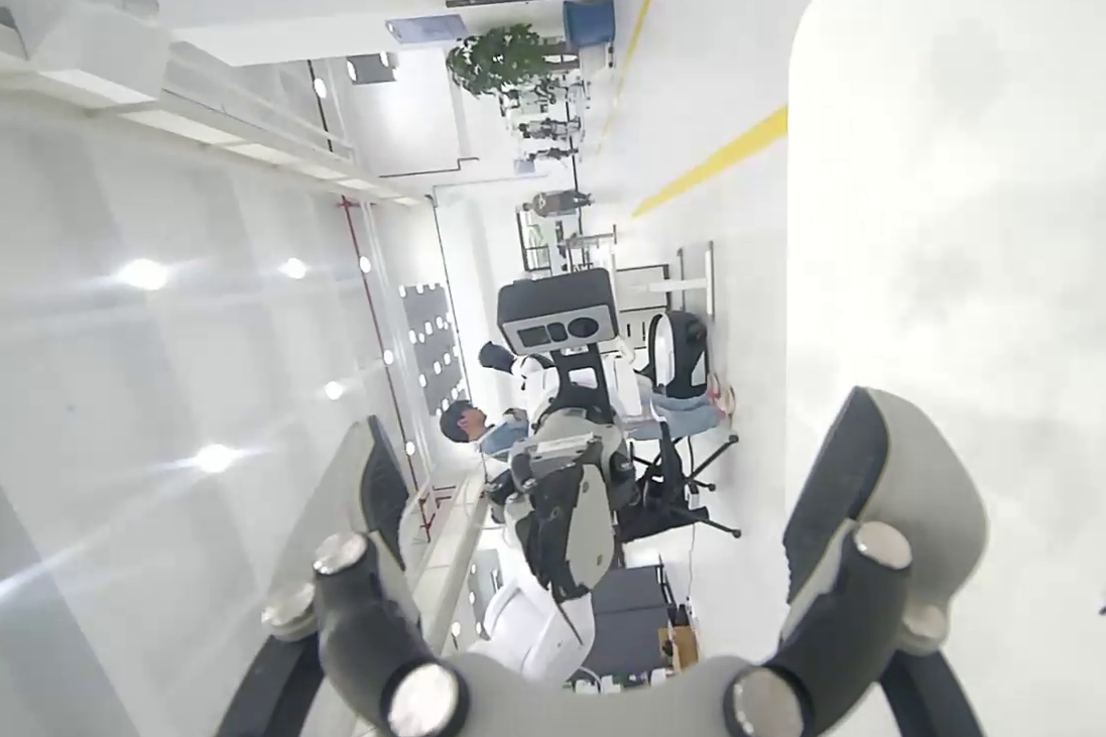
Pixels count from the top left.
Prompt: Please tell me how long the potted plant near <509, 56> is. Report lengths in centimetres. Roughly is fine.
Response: 116

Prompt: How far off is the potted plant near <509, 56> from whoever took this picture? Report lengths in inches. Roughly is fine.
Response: 190

